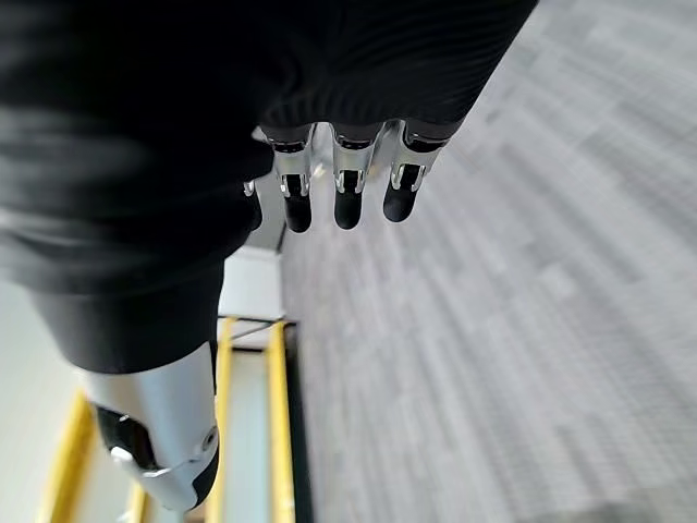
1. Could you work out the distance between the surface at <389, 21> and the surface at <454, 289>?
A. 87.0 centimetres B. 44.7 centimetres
A
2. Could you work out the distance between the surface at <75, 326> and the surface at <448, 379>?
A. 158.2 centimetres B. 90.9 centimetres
B
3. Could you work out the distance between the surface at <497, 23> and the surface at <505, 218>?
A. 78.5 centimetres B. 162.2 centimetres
A
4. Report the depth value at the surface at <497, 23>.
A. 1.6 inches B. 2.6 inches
B
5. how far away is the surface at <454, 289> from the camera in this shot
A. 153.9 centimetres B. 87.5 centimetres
B
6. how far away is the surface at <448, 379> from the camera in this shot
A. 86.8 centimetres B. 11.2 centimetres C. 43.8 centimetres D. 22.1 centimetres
A
